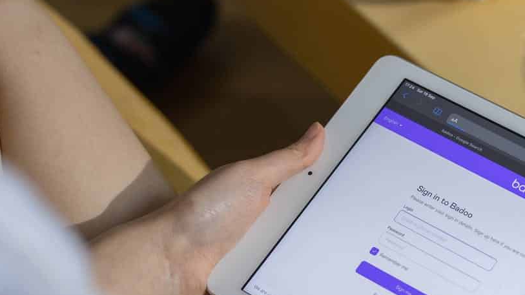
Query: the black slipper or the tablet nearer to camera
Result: The tablet.
